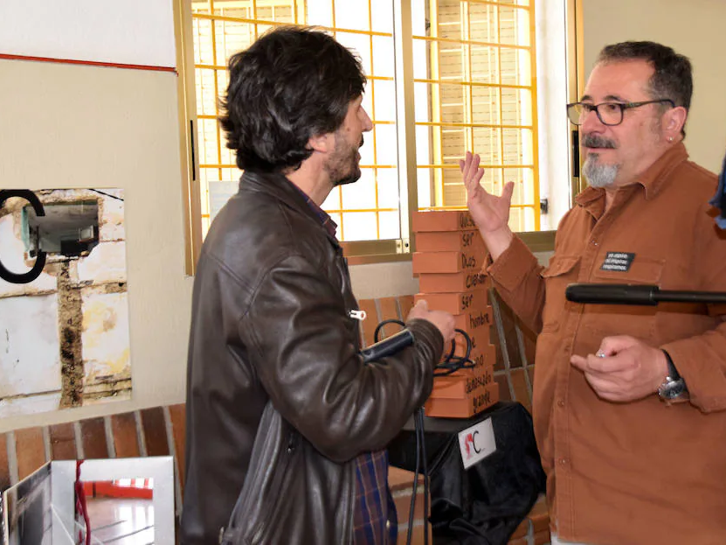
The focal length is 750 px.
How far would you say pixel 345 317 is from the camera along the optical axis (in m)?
1.33

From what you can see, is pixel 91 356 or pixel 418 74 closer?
pixel 91 356

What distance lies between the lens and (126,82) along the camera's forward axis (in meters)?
2.67

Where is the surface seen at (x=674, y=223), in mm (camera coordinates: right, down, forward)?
(772, -121, 1841)

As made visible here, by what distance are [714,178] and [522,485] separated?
1.56 metres

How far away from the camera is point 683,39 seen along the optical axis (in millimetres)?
4216

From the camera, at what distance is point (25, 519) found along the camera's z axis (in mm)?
2046

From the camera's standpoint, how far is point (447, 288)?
3014 mm

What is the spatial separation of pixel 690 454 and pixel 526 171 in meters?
2.76

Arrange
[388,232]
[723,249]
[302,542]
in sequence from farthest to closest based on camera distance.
[388,232] → [723,249] → [302,542]

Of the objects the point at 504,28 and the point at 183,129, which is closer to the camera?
the point at 183,129

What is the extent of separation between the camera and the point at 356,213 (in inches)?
145

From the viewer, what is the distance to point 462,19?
410 cm

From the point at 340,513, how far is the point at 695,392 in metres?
0.81

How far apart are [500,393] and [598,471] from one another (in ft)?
5.43

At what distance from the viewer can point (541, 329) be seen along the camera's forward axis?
2319 mm

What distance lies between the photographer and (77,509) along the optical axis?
2.23 m

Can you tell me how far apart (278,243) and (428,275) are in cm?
183

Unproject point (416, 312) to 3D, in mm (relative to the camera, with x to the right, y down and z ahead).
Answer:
(108, 81, 1508)

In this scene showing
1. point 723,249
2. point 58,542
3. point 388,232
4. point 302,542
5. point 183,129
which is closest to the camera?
point 302,542

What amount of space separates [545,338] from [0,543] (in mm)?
1770

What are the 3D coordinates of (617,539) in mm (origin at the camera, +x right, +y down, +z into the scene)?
(632, 663, 1852)

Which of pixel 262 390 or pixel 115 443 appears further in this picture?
pixel 115 443
